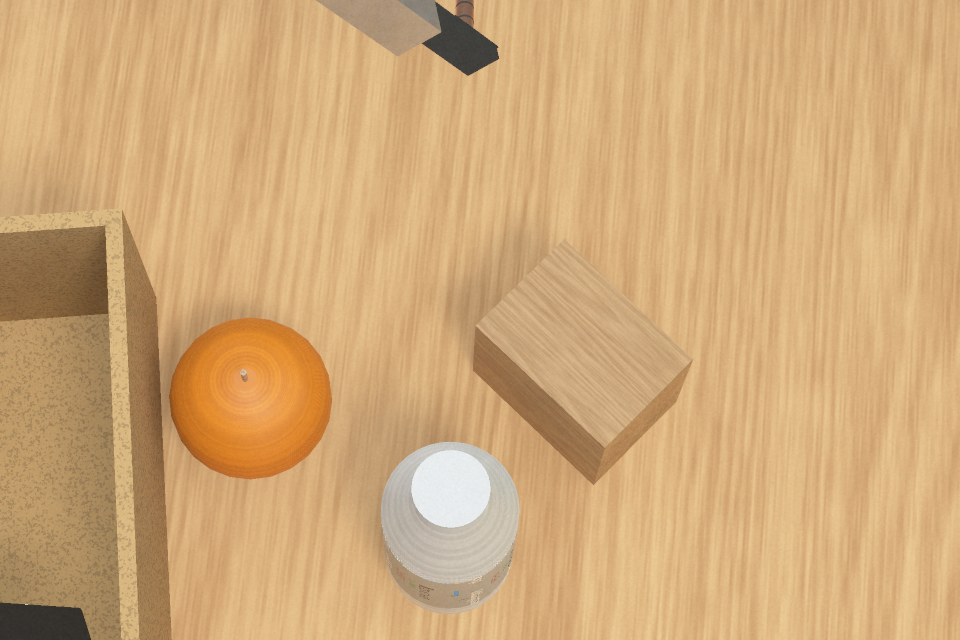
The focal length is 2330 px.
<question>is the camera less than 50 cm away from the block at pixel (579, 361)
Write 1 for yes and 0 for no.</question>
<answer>0</answer>
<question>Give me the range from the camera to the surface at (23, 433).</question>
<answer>about 101.1 cm</answer>
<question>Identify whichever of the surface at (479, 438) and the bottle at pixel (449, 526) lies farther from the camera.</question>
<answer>the surface at (479, 438)</answer>
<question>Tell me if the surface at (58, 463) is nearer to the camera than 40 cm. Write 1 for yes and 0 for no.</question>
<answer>0</answer>
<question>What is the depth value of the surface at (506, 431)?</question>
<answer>about 101.8 cm</answer>
